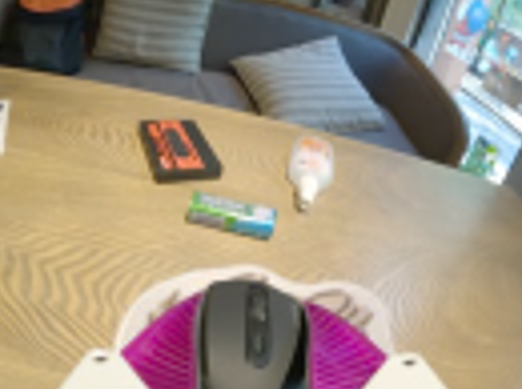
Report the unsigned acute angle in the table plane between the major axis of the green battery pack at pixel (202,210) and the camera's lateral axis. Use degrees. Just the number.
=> 4
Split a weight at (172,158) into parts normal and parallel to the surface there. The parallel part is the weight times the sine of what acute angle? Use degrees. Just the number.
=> 1
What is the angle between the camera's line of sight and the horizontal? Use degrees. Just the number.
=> 36
